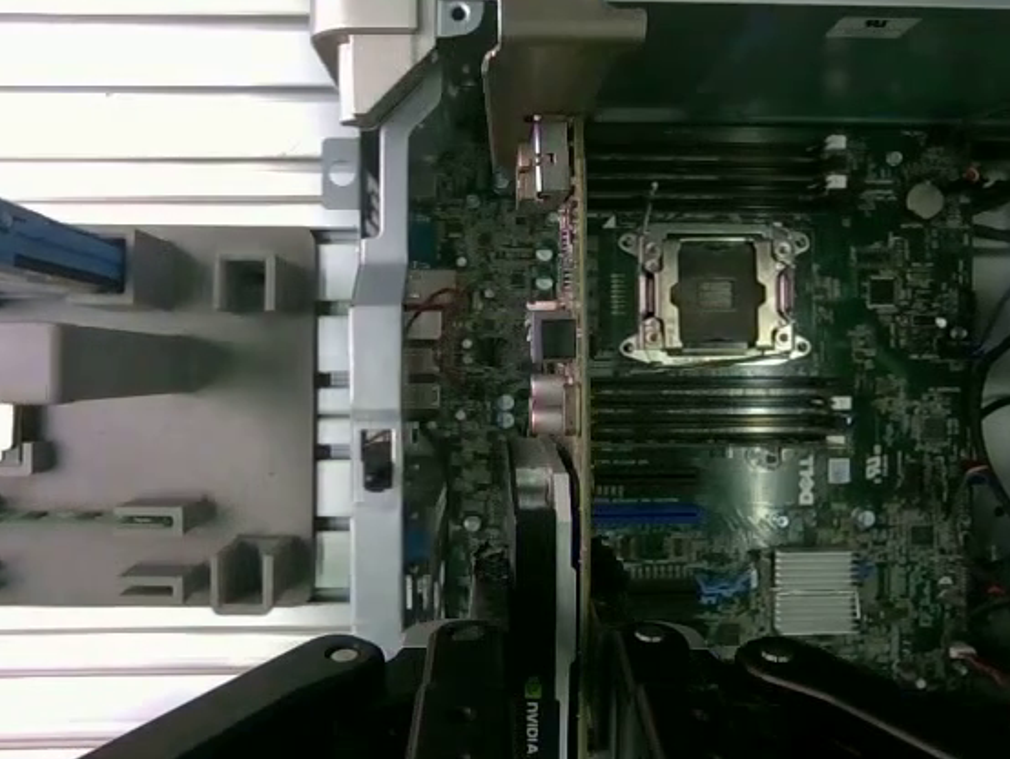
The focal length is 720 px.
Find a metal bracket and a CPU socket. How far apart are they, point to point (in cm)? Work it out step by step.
Metal bracket: pixel (573, 19), depth ≈ 11.6 cm
CPU socket: pixel (715, 281), depth ≈ 38.2 cm
Difference in the image plane ≈ 9.9 cm
Depth difference = 38.2 − 11.6 = 26.6 cm
Total distance = √(difference in the image plane² + depth difference²) = √(9.9² + 26.6²) = 28.4 cm
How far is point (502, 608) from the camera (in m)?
0.128
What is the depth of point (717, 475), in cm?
38.5
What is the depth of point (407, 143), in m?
0.248
